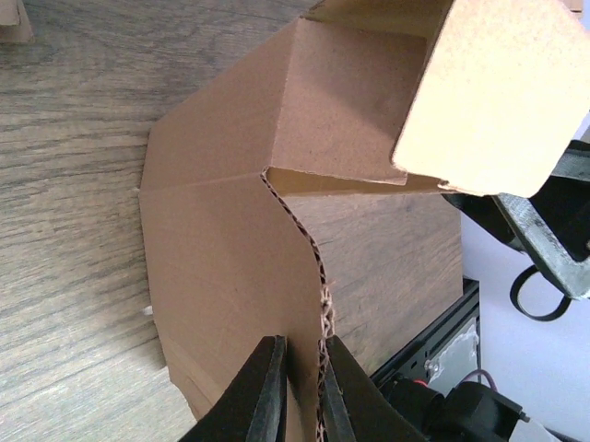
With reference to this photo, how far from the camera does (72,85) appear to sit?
0.720 feet

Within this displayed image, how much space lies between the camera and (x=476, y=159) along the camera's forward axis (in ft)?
0.32

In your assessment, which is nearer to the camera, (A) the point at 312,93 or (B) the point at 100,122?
(A) the point at 312,93

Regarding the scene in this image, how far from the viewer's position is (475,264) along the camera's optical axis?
67.4 cm

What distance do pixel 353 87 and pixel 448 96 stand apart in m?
0.03

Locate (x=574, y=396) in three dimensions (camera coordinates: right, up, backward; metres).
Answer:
(0.469, -0.293, -0.608)

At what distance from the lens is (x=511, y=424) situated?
14.73 inches

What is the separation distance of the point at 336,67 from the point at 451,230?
21.43 inches

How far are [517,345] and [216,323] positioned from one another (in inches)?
27.27

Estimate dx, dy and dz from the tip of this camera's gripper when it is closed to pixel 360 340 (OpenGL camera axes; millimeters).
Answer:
(76, -108, -348)

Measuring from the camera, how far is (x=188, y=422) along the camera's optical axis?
0.29 meters

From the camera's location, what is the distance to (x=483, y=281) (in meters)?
0.67

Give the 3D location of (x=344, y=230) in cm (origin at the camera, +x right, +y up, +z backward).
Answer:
(5.1, -0.7, -40.6)

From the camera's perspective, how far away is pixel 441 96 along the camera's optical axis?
0.276ft

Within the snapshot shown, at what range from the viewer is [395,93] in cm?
10.6

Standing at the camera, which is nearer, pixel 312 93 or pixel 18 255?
pixel 312 93

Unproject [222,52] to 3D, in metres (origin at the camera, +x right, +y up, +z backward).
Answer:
(-0.061, 0.138, -0.287)

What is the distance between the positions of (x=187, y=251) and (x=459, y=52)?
0.14m

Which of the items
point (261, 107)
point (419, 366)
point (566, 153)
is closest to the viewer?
point (261, 107)

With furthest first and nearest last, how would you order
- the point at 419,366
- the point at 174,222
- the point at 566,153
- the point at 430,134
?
1. the point at 419,366
2. the point at 174,222
3. the point at 566,153
4. the point at 430,134

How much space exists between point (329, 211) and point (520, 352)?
526 mm

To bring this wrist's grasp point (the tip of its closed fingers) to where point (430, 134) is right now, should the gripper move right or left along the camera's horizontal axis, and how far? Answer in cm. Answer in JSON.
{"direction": "right", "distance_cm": 3.1}

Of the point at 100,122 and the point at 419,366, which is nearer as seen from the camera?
the point at 100,122

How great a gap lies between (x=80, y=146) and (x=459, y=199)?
25.1cm

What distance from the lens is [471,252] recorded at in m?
0.67

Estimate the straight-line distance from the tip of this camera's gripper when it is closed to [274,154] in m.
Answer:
0.06

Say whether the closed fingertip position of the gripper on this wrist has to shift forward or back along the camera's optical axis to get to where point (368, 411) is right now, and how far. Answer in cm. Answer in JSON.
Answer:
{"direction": "back", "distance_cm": 3.8}
